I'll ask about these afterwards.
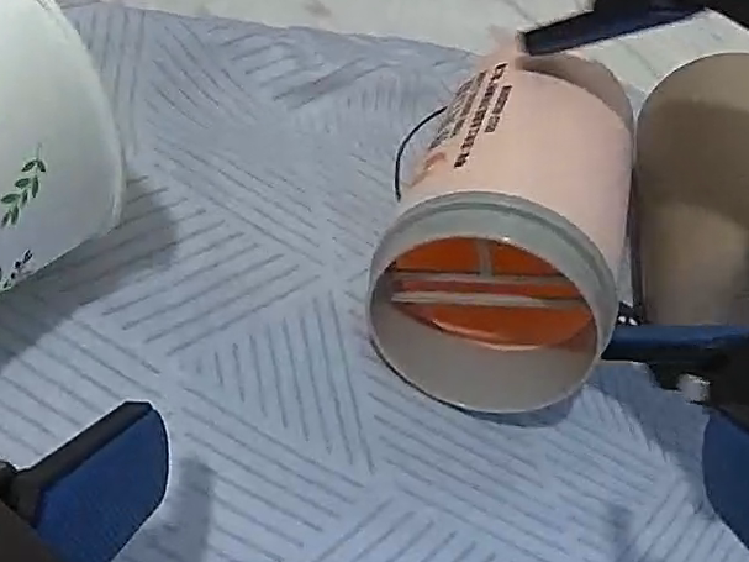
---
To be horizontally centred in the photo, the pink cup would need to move left.
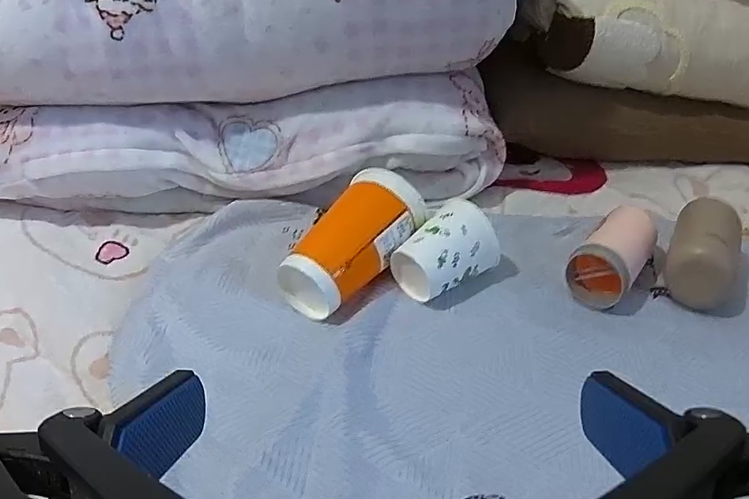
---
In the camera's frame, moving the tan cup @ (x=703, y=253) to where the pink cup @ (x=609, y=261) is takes 3.8 in left, 0.2 in down and 0.2 in forward.
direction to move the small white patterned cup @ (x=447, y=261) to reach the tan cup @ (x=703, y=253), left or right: right
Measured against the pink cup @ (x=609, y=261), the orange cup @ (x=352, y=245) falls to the left in the image.
